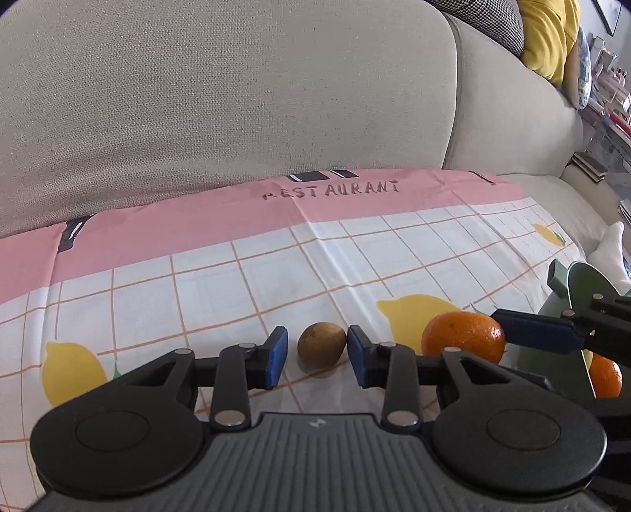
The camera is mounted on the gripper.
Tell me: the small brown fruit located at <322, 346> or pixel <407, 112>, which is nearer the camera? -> The small brown fruit located at <322, 346>
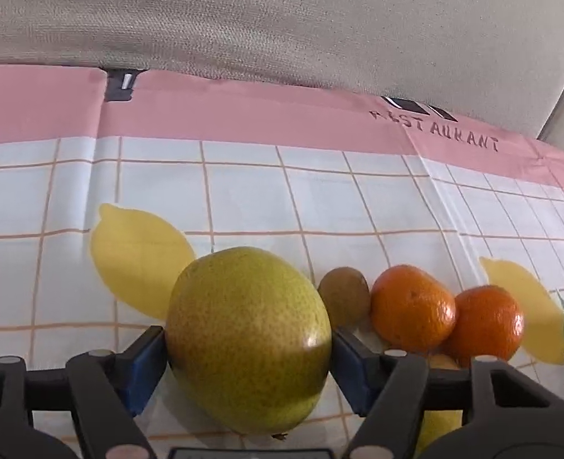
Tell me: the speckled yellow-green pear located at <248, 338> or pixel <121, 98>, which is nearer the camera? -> The speckled yellow-green pear located at <248, 338>
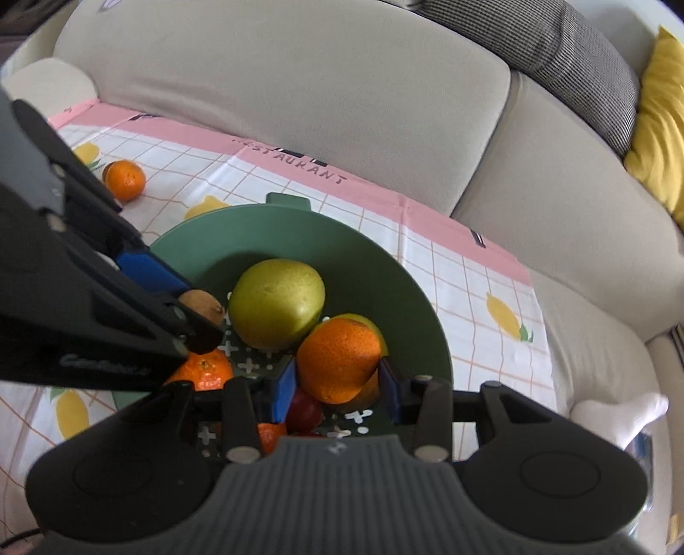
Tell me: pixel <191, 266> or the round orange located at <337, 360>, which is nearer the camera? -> The round orange located at <337, 360>
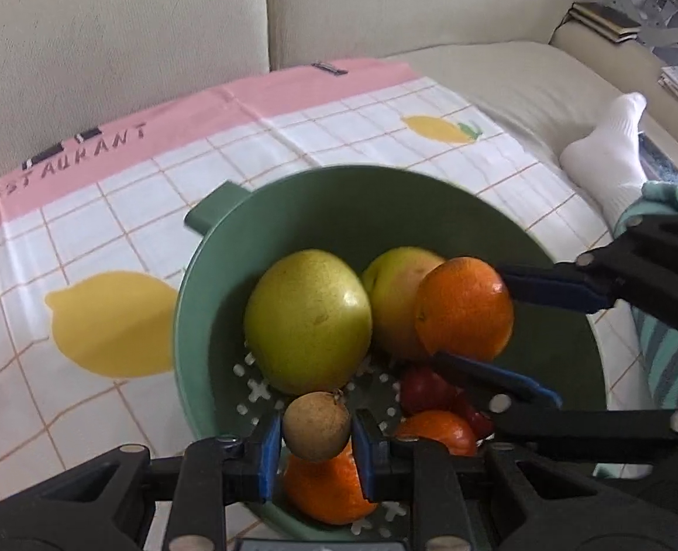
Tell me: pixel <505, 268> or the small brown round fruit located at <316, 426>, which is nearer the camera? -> The small brown round fruit located at <316, 426>
